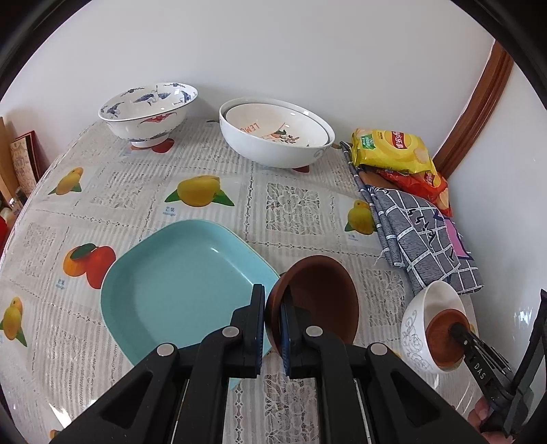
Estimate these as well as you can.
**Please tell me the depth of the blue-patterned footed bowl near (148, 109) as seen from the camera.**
Looks like 31.3cm.

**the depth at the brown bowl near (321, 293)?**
Estimated at 12.5cm.

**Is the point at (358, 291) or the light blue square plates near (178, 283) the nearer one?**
Pretty sure it's the light blue square plates near (178, 283).

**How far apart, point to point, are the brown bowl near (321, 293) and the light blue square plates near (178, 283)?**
~13.1cm

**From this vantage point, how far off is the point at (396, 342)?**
Roughly 20.8cm.

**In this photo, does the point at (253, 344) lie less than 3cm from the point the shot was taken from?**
No

